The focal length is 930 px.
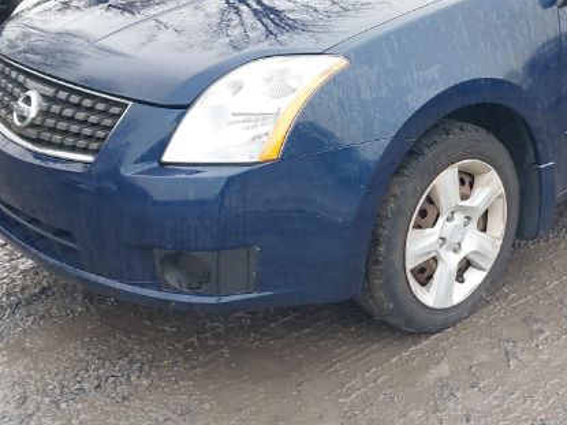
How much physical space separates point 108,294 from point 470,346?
1192 mm

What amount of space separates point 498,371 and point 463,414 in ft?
0.91

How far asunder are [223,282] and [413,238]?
643mm

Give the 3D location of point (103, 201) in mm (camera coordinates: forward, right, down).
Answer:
(2692, -506, -34)

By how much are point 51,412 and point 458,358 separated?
1263 mm

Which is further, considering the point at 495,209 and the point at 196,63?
the point at 495,209

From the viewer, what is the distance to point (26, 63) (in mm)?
3026

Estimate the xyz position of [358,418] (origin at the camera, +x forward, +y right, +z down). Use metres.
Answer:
(2.76, 0.22, 0.60)

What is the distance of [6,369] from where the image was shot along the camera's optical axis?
303 cm

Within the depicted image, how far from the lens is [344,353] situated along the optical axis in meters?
3.09

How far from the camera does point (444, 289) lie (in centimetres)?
310

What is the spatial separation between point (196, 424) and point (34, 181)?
0.86 meters

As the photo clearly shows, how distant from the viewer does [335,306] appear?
11.1 ft

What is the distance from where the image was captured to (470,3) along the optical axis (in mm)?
2999

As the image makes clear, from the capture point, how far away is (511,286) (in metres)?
3.52

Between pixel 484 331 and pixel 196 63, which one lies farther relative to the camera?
pixel 484 331

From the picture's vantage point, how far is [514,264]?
12.1ft

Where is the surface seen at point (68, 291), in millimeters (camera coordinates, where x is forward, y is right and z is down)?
(3493, -772, 283)

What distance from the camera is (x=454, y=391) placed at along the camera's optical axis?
2.87 meters

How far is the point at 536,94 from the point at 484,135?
0.88ft
